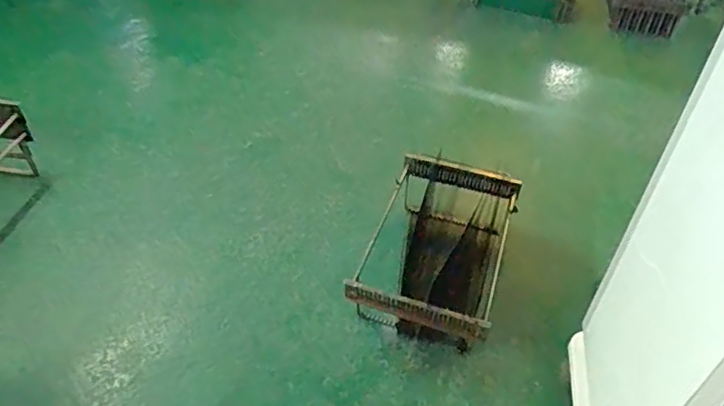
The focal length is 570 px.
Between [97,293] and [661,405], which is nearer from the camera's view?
[661,405]

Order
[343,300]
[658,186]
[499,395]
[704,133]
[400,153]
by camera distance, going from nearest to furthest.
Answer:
[704,133]
[658,186]
[499,395]
[343,300]
[400,153]

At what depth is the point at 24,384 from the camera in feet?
5.56

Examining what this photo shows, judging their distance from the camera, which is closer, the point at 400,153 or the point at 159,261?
the point at 159,261

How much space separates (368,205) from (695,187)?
4.506ft

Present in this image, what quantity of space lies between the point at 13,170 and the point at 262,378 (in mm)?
1398

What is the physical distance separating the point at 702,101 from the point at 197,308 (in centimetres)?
156.0

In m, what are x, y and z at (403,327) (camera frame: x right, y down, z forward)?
(0.134, 0.402, 1.847)

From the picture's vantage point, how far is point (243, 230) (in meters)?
2.19

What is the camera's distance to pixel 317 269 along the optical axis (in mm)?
2059

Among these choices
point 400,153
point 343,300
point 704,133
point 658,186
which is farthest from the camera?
point 400,153

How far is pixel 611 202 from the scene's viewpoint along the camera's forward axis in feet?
7.95

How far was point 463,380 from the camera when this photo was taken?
1.76 metres

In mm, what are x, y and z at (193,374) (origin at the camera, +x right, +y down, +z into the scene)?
(-508, 517, 1739)

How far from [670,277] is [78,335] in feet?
5.57

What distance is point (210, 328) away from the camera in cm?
185.9

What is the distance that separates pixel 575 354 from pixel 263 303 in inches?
39.85

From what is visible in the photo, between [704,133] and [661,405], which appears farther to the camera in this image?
[661,405]

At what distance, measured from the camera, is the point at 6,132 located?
7.521ft

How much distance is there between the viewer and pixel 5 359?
174.0 cm

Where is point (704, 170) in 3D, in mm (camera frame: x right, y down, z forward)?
(697, -67, 1152)

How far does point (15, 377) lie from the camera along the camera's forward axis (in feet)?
5.61

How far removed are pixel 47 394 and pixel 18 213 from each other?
0.83 m
